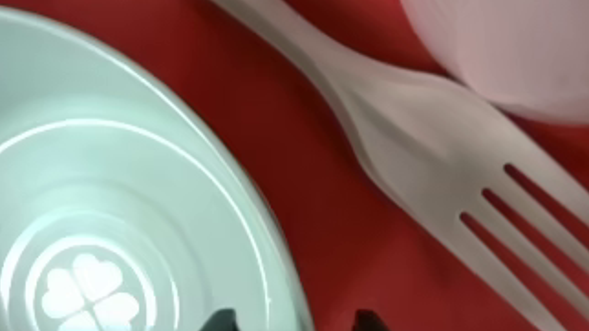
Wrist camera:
Question: What depth would a depth sensor at the camera report for pixel [83, 121]? Reply in plain English.
Answer: From the viewpoint of this photo, pixel [83, 121] is 11.3 centimeters away.

Question: Report the point-to-point distance between pixel [374, 130] and pixel [483, 59]. Reply in plain English.
Answer: The vector from pixel [374, 130] to pixel [483, 59] has a length of 2.5 centimeters.

Question: What distance separates pixel [8, 260] from the camera? Reply in plain English.
Answer: From the viewpoint of this photo, pixel [8, 260] is 12.3 centimeters away.

Question: Let me check the distance from pixel [390, 273] to pixel [8, 260]. Reply in plain English.
Answer: The vector from pixel [390, 273] to pixel [8, 260] has a length of 7.8 centimeters.

Question: Depth estimate for pixel [390, 273], please. Reply in plain English.
Answer: Measured from the camera, pixel [390, 273] is 12.3 centimeters away.

Question: What's the camera depth reading for pixel [374, 130]? Reply in plain English.
Answer: The scene depth at pixel [374, 130] is 11.8 centimeters.

Question: Can you measure pixel [379, 260] to pixel [416, 196]? Reply in plain English.
Answer: From pixel [379, 260] to pixel [416, 196] it is 1.6 centimeters.

Question: From where this photo was taken, how far away is pixel [379, 260]? Reply in plain English.
Answer: Seen from the camera, pixel [379, 260] lies at a depth of 12.3 centimeters.

